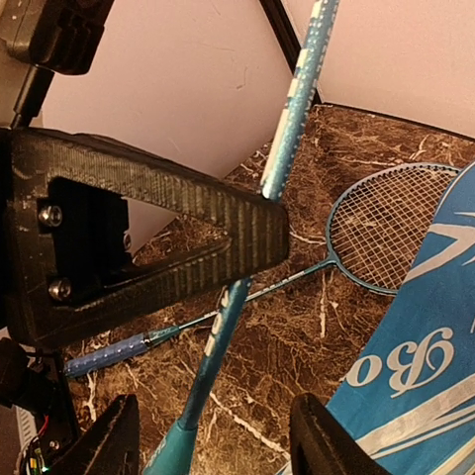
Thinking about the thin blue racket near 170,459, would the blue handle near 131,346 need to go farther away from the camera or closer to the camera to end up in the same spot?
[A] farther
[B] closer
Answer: [B]
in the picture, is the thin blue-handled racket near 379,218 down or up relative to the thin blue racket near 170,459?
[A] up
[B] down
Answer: [A]
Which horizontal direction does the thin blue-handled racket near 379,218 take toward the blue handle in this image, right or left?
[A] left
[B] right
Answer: [A]
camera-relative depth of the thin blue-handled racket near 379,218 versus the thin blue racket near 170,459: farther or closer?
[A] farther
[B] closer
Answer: [A]
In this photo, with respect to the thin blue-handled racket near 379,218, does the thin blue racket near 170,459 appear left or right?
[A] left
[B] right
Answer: [A]
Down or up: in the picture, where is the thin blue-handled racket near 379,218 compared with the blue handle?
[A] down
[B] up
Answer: [B]
